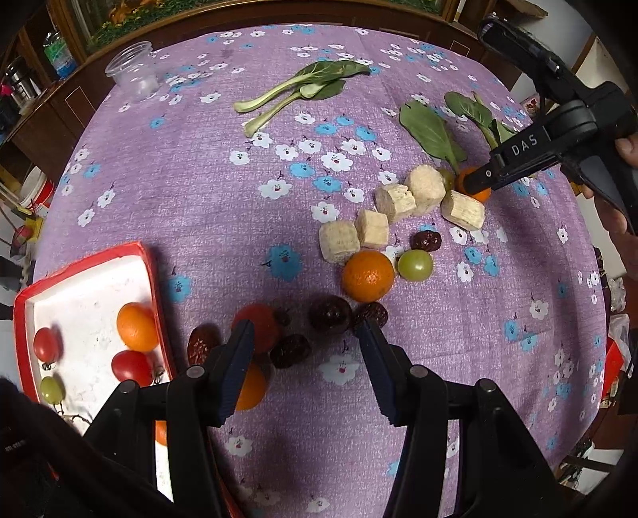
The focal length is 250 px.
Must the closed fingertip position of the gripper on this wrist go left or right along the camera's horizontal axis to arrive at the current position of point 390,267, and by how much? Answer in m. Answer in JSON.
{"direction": "right", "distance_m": 0.054}

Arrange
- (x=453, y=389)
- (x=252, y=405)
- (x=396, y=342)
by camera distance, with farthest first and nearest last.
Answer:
(x=396, y=342) > (x=252, y=405) > (x=453, y=389)

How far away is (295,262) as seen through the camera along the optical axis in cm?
18.1

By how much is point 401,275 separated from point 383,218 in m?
0.045

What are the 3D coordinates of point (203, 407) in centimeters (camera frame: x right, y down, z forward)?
(-3.2, 4.5, 6.1)

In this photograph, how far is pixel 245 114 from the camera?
231 mm

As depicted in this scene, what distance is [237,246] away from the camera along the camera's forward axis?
0.601 feet

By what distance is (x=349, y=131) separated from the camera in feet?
0.733

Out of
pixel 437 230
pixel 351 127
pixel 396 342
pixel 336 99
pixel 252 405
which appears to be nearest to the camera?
pixel 252 405

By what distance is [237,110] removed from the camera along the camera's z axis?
224mm

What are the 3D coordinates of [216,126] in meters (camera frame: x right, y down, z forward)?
(-0.097, -0.145, 0.224)

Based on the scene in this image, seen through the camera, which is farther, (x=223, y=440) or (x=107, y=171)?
(x=107, y=171)

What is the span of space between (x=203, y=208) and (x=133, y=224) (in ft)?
0.246

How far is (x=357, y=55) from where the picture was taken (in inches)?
11.55

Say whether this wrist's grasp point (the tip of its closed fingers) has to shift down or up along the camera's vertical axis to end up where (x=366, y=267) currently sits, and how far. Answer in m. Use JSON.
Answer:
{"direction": "up", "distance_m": 0.031}

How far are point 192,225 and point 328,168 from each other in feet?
0.420

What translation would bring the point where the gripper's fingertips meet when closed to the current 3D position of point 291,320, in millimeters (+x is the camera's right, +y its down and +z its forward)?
(-10, 7, 37)

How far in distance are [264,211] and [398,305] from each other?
0.126 m

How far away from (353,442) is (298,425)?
0.043m

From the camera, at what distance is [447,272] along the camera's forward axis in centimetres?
18.1

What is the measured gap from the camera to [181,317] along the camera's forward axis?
0.164m

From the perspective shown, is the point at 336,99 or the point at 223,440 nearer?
the point at 223,440

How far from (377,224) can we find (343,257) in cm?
3.4

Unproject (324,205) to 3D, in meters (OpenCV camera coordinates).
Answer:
(0.015, -0.044, 0.193)

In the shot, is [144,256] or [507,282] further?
[507,282]

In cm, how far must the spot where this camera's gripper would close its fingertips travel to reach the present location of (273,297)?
4.9

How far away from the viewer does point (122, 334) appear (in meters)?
0.126
